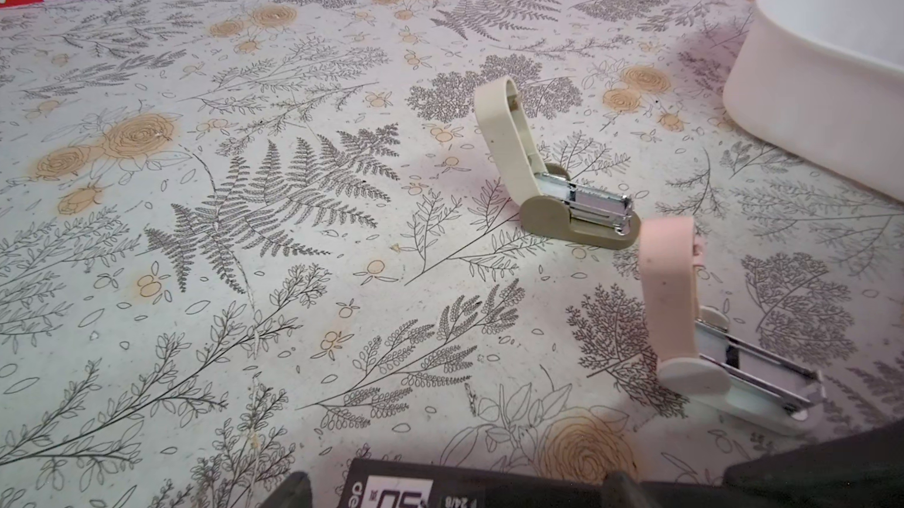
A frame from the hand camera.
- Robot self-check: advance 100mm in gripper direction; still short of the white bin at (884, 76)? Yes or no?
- yes
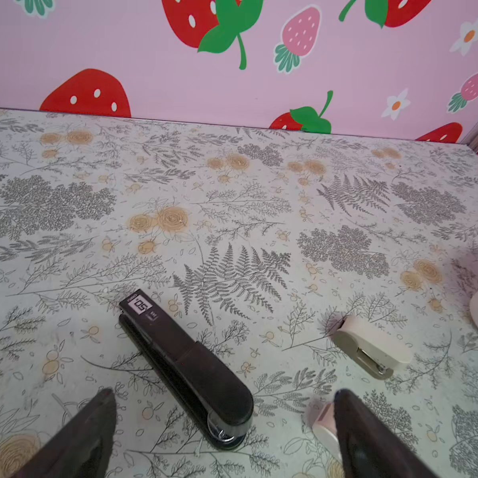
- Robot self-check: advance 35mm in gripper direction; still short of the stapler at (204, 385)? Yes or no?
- yes
